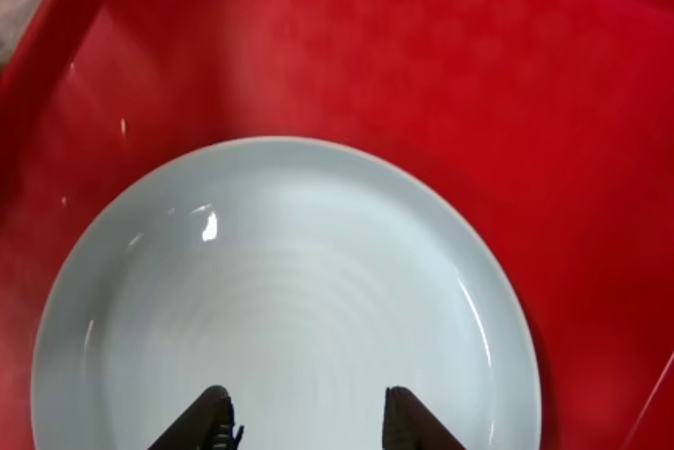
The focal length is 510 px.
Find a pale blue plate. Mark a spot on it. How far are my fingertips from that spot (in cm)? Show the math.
Where the fingertips would meet: at (306, 411), depth ≈ 9.5 cm
Pale blue plate: at (280, 321), depth ≈ 20.1 cm
Forward = object depth − fingertip depth = 20.1 − 9.5 = 10.6 cm
Right of the fingertips ≈ -1.1 cm
Down from the fingertips ≈ 0.3 cm
Total distance = √(forward² + right² + down²) = √(10.6² + (-1.1)² + 0.3²) = 10.7 cm
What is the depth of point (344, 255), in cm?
19.8
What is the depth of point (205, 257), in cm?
20.6
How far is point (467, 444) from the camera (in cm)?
18.6
